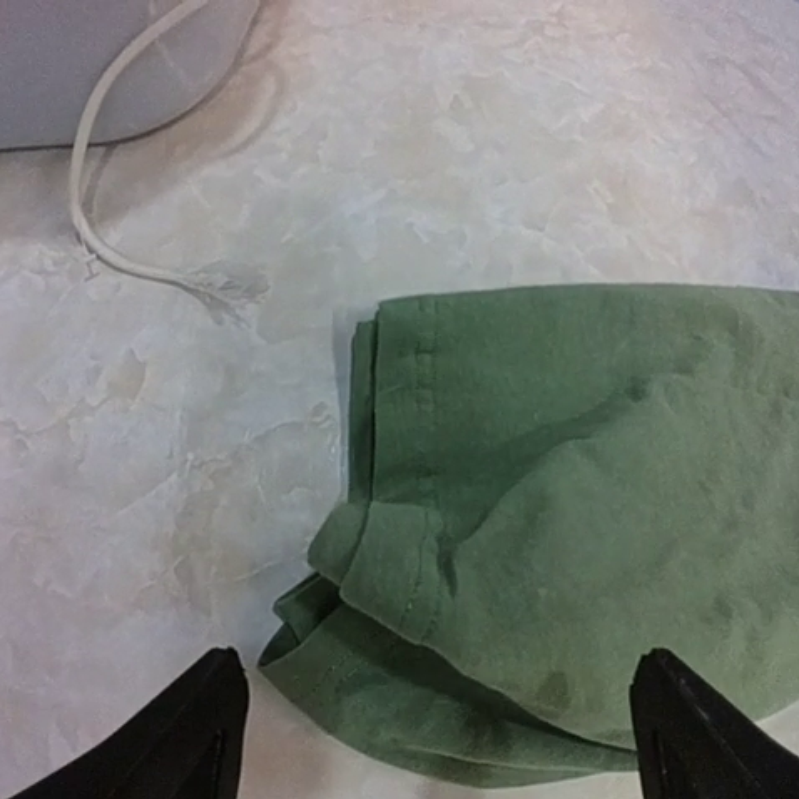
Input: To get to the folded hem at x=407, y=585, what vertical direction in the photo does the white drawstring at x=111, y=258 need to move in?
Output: down
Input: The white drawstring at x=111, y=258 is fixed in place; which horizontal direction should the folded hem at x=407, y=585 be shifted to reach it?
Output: left
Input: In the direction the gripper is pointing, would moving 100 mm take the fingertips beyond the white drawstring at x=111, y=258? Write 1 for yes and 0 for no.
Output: 0
